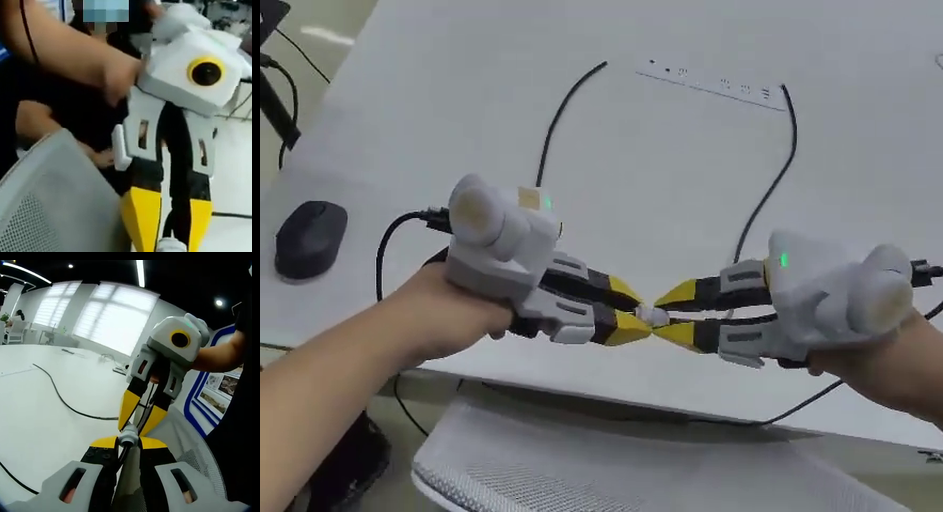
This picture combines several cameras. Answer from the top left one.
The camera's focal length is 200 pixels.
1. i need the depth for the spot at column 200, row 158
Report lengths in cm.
about 15.2 centimeters
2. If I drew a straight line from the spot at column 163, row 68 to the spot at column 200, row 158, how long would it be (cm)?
about 7.6 centimeters
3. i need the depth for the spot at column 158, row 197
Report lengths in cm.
about 12.2 centimeters
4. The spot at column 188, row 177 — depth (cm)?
about 13.9 centimeters
